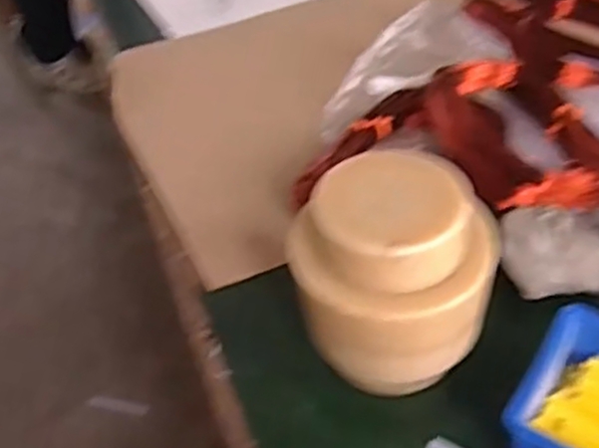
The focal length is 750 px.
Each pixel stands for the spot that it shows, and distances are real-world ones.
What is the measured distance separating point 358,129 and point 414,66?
0.112 metres

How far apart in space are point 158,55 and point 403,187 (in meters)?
0.424

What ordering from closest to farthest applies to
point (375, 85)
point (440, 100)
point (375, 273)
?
1. point (375, 273)
2. point (440, 100)
3. point (375, 85)

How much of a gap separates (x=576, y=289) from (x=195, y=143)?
33.4 centimetres

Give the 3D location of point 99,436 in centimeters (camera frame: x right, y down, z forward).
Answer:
(-34.8, 36.5, 133.2)

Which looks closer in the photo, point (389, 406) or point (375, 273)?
point (375, 273)

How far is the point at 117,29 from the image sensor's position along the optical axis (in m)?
1.029

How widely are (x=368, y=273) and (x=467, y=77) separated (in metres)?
0.284

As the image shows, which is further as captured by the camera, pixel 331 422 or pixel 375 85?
pixel 375 85

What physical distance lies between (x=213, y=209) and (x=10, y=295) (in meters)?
1.111

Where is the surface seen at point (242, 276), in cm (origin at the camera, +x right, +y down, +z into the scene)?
(-4.3, 3.8, 56.2)

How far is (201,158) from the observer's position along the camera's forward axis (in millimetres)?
642

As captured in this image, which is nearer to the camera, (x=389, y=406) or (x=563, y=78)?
(x=389, y=406)

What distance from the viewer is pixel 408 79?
2.300ft

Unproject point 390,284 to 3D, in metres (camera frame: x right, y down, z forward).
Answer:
(0.047, 0.031, 0.398)

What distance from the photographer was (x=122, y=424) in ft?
4.392

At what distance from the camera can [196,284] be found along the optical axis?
556mm

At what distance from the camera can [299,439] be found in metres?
0.460

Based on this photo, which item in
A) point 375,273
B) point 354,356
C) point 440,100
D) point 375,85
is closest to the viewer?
point 375,273

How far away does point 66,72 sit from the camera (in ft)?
7.055

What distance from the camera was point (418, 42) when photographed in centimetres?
69.6

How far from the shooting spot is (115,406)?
4.451 ft

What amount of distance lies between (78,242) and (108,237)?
68 millimetres
